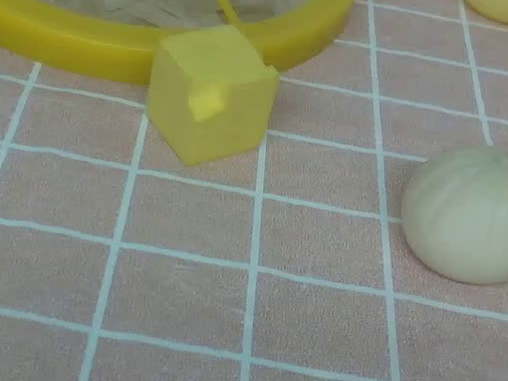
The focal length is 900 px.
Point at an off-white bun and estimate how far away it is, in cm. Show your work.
Location: (476, 214)
Endpoints: (477, 147), (477, 284)
Size in the image = 284 - 147 = 137 px
Physical size ≈ 5.1 cm
Depth = focal length · physical size / size in the image = 900 · 5.1 / 137 = 33.5 cm
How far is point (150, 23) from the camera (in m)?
0.39
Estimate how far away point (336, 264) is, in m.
0.33
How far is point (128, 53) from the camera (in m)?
0.37
